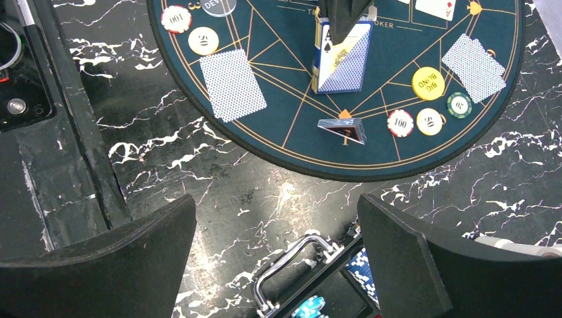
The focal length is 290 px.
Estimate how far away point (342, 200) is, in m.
0.40
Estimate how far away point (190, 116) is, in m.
0.38
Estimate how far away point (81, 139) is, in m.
0.37
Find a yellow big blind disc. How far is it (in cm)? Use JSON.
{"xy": [428, 81], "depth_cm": 42.5}
